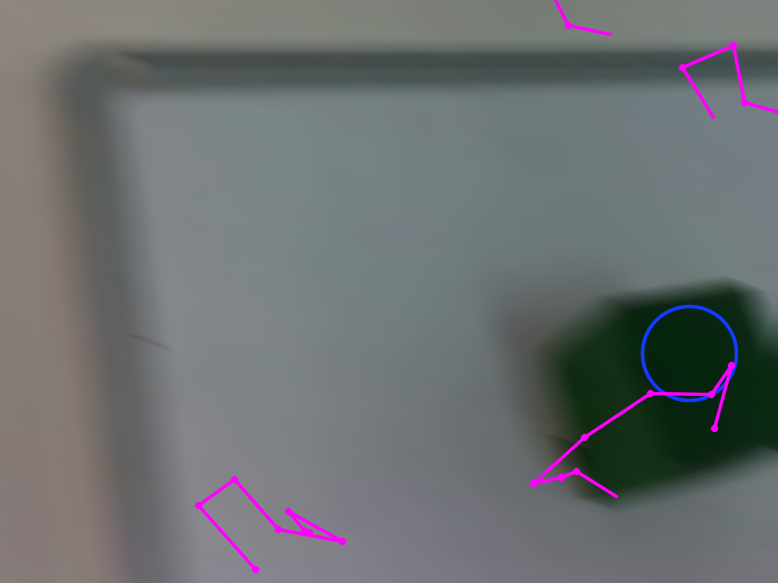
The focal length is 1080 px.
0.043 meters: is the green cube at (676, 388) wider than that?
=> yep
